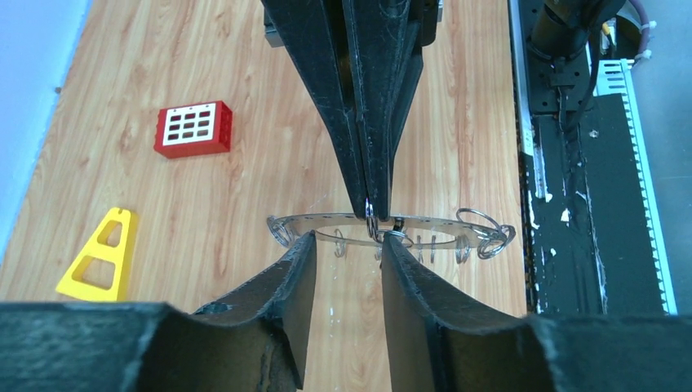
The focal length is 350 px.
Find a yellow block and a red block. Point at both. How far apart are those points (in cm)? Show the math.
Yellow block: at (97, 249), depth ≈ 46.6 cm
Red block: at (193, 126), depth ≈ 47.5 cm
Difference across the image ≈ 20.7 cm
Depth difference = 47.5 - 46.6 = 0.9 cm
Total distance = √(difference across the image² + depth difference²) = √(20.7² + 0.9²) = 20.7 cm
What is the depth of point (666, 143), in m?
0.40
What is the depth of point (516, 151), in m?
0.42
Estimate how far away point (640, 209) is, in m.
0.38
